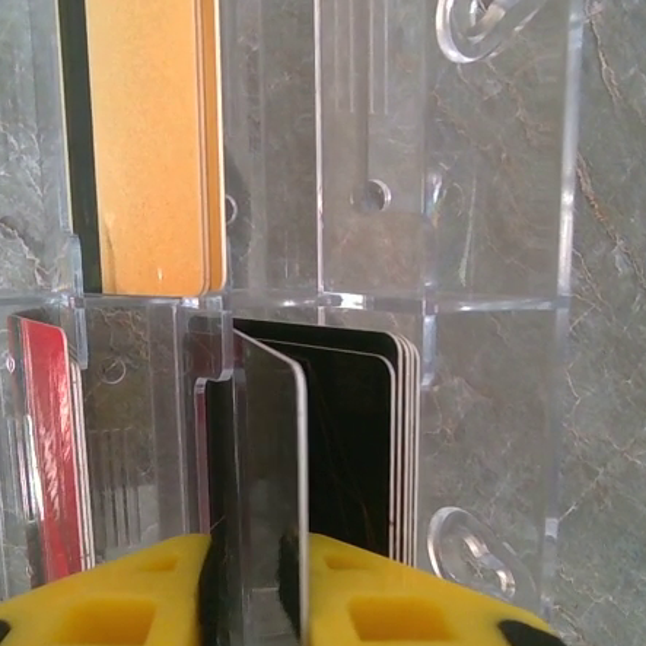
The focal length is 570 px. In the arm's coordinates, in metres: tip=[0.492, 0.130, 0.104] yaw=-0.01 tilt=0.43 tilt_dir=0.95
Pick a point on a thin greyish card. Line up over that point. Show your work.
Thin greyish card: at (267, 481)
Going straight down, the gripper lands at: (253, 559)
Error right in the image ≈ 0.001 m
Error up in the image ≈ 0.016 m
Image right, in the arm's axes = (cos(yaw), sin(yaw)) = (cos(-0.01), sin(-0.01)) = (1.000, -0.010)
Image up, in the arm's axes = (-sin(yaw), cos(yaw)) = (0.010, 1.000)
Move = error right × image right + error up × image up = 0.001 × (1.000, -0.010) + 0.016 × (0.010, 1.000) = (0.001, 0.016) m
New position = tip + move = (0.492, 0.130) + (0.001, 0.016) = (0.493, 0.146) m
Distance to move = √(0.001² + 0.016²) = 0.016 m
Lined up before the move (within 0.02 m)? 0.016 < 0.02, so yes
